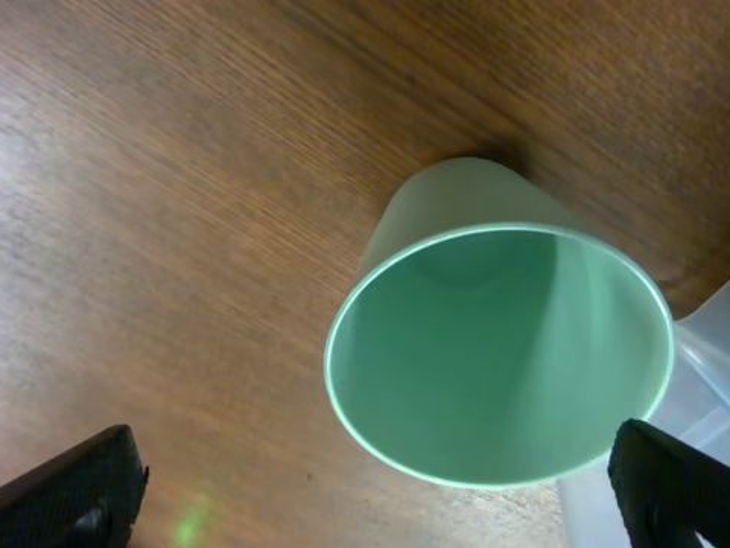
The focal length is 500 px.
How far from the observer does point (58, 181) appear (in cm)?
18.8

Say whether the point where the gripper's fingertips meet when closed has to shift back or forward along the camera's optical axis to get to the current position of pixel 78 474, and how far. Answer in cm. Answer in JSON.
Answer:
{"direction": "back", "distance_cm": 1.8}

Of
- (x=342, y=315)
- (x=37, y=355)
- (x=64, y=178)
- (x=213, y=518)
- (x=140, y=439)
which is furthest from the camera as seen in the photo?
(x=213, y=518)

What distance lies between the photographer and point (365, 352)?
0.131m

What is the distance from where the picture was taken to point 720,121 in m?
0.157

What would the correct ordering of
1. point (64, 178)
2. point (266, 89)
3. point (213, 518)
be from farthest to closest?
point (213, 518) > point (64, 178) > point (266, 89)

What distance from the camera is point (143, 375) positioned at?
0.759 feet

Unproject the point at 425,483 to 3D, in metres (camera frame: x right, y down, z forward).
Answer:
(0.031, 0.107, 0.251)

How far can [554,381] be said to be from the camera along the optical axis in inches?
5.53

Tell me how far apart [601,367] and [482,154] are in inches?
3.20

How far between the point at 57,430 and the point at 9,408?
0.024 metres

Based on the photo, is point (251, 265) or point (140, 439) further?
point (140, 439)

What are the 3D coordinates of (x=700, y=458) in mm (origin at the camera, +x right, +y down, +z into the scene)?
(51, 28, 73)

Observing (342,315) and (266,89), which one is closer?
(342,315)

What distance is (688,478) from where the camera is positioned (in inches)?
2.81

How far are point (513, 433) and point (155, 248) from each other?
0.150 meters

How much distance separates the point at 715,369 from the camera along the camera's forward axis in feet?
0.643

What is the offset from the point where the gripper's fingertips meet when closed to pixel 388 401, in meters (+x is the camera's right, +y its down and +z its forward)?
(0.004, 0.000, 0.037)

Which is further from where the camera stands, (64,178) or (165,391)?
(165,391)

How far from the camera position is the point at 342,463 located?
0.248 m

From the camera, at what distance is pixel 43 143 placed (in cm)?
18.2

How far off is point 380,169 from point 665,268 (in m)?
0.115

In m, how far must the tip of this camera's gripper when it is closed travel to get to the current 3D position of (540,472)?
0.056

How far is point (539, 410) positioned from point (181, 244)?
144mm

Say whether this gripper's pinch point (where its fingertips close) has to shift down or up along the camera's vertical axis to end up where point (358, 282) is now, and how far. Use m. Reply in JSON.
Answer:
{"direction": "up", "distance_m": 0.032}

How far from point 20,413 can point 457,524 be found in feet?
0.762

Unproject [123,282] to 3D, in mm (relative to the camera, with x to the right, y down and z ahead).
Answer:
(-100, 3, 208)
